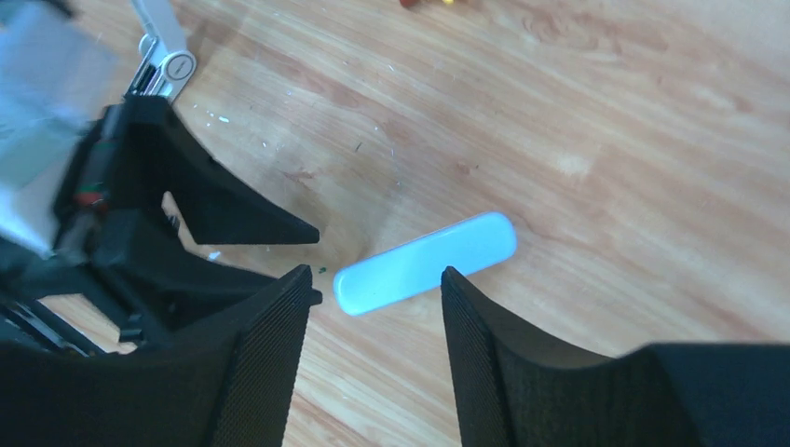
what's the forward distance to the pale blue lid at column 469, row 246 from the fingertips along the approach axis
Give it in mm. Use a full sentence.
Measured along the approach axis, the fingertips are short of the pale blue lid by 48 mm.
What direction, left or right, puts the gripper in line with the pale blue lid? Use a full sentence.
To line up with the pale blue lid, the gripper must shift right.
